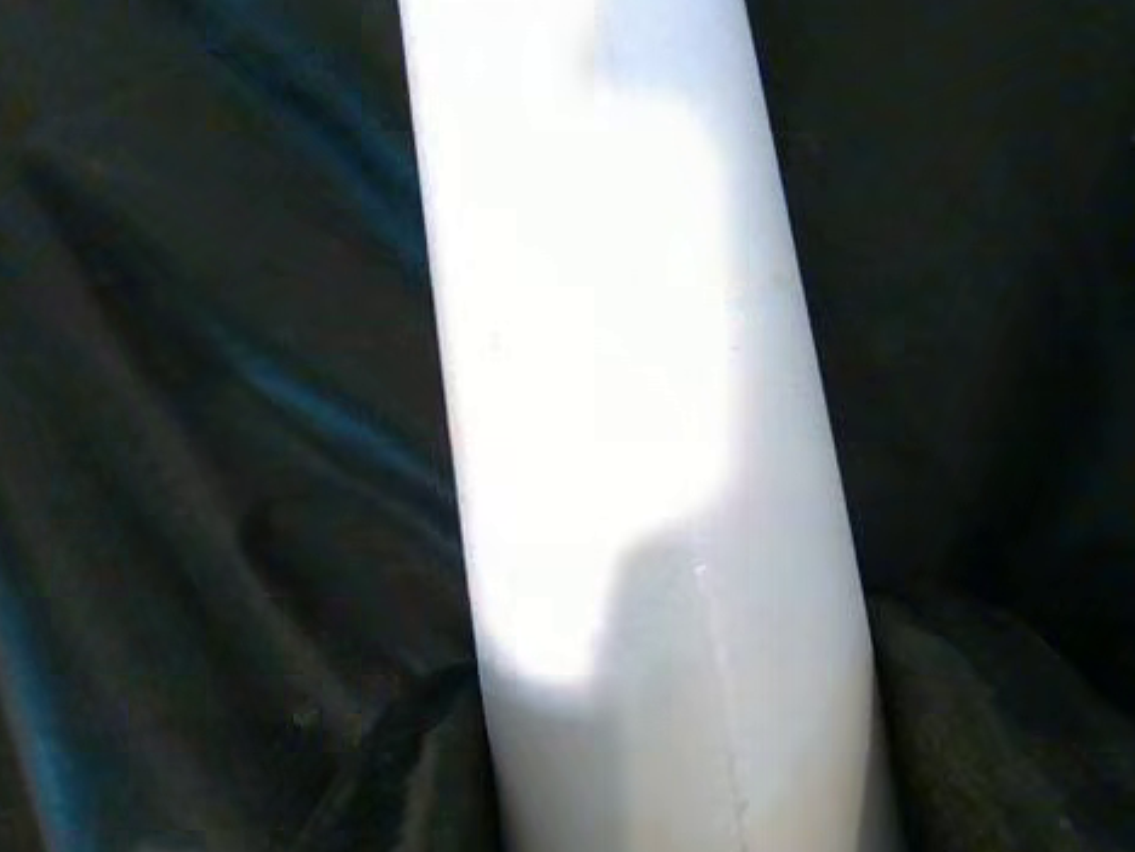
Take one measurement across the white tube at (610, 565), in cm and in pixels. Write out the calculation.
True size ≈ 3.3 cm
Edges: (471, 584), (850, 533)
Apparent size = √((850 - 471)² + (584 - 533)²) = 382 px
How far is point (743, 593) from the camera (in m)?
0.076
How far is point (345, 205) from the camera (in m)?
0.113
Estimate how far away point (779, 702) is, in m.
0.075
